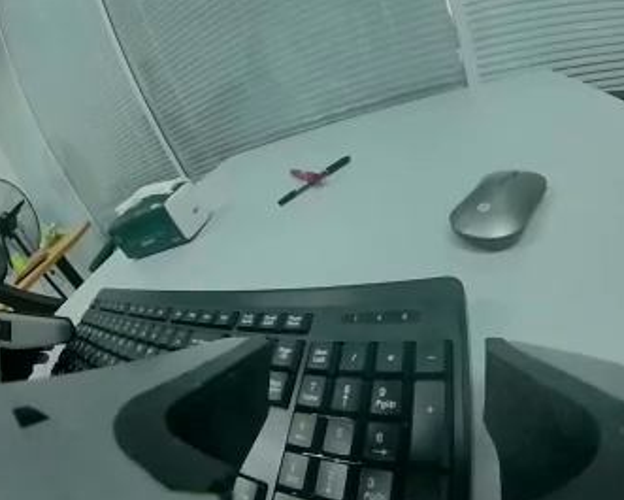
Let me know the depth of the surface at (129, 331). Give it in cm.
20.0
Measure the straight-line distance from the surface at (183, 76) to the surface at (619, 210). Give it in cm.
109.3
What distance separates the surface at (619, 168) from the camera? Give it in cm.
15.7
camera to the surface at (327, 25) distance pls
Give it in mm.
582
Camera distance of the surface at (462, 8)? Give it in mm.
431
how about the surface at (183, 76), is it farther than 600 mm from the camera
yes
